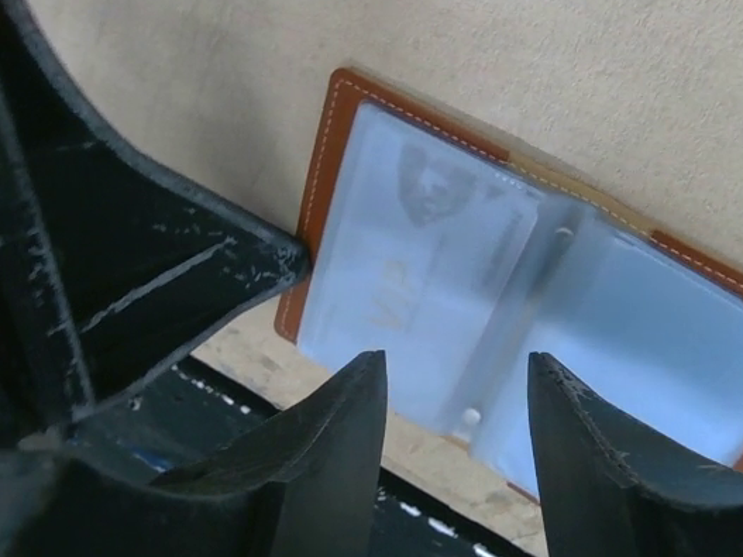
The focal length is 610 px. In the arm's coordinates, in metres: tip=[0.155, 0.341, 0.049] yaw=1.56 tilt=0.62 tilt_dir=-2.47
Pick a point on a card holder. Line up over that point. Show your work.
Card holder: at (487, 265)
Spot straight below the gripper: (507, 313)
Gap right in the image ≈ -0.006 m
Gap up in the image ≈ 0.015 m
Image right, in the arm's axes = (cos(yaw), sin(yaw)) = (cos(1.56), sin(1.56)) = (0.011, 1.000)
Image up, in the arm's axes = (-sin(yaw), cos(yaw)) = (-1.000, 0.011)
Move = gap right × image right + gap up × image up = -0.006 × (0.011, 1.000) + 0.015 × (-1.000, 0.011) = (-0.015, -0.006) m
New position = tip + move = (0.155, 0.341) + (-0.015, -0.006) = (0.140, 0.335) m
Length of the move = √((-0.015)² + (-0.006)²) = 0.016 m
Lined up before the move (within 0.02 m)? 0.016 < 0.02, so yes
